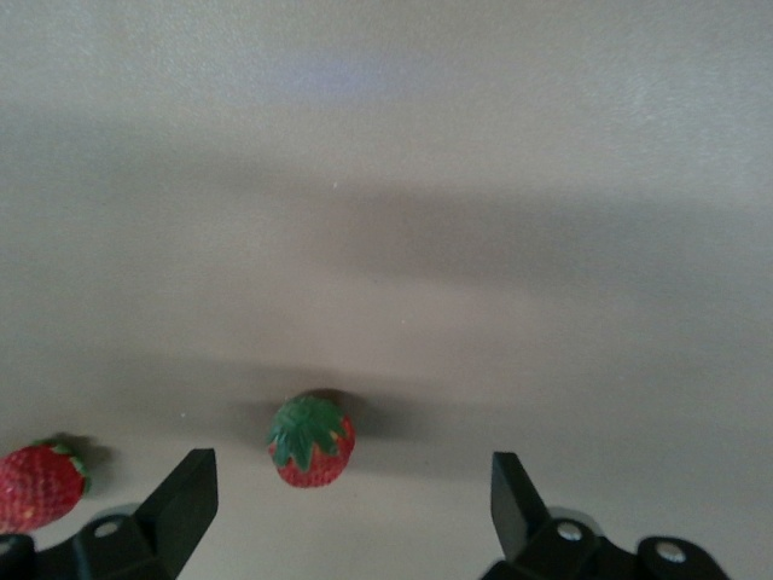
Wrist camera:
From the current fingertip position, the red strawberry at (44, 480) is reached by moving 0.115 m left, 0.009 m down and 0.005 m forward.
